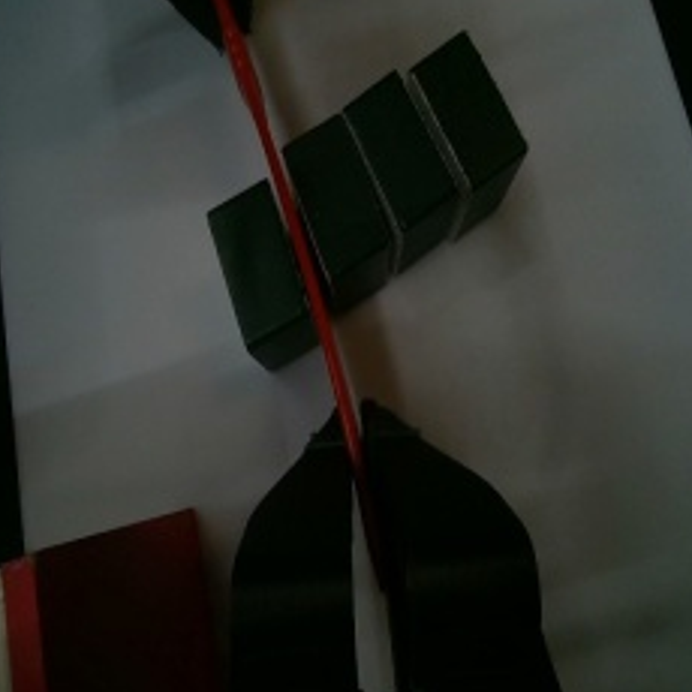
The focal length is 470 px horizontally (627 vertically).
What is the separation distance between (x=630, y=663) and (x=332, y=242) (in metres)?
0.124

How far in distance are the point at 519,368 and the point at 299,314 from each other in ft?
0.238

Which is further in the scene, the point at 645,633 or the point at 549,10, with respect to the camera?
the point at 549,10

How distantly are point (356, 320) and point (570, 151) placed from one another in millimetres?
85

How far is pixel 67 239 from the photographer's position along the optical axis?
0.167 m

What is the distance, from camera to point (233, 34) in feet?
0.466

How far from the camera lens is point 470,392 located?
14.7cm

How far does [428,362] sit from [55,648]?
11.1 centimetres

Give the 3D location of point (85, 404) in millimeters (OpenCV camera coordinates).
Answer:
(-89, 15, 157)

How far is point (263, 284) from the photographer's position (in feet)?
0.407

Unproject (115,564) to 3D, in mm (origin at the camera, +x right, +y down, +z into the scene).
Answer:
(-51, 36, 102)

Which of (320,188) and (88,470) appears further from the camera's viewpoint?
(88,470)

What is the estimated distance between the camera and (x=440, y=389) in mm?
148

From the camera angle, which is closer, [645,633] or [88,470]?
[645,633]

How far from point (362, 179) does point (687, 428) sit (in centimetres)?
11.4

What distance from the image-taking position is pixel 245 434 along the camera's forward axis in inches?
5.95

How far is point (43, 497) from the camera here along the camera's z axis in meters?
0.153

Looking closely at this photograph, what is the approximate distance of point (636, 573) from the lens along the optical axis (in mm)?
136

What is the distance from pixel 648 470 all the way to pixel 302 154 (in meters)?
0.126

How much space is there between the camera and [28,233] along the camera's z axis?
0.169 metres

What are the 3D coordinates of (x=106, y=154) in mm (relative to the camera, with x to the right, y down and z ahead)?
(-89, -53, 172)
